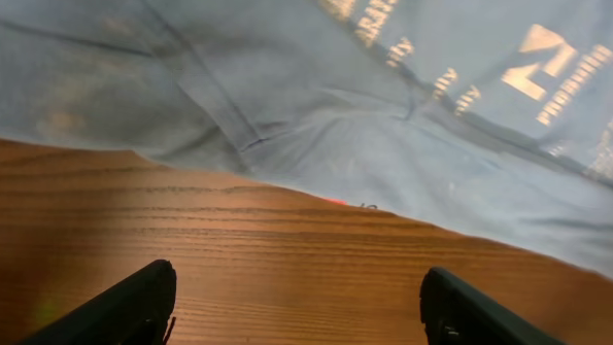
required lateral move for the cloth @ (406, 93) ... Right.
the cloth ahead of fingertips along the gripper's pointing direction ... 13 centimetres.
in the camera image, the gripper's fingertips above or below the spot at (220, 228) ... Below.
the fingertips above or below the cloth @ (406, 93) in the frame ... Below.
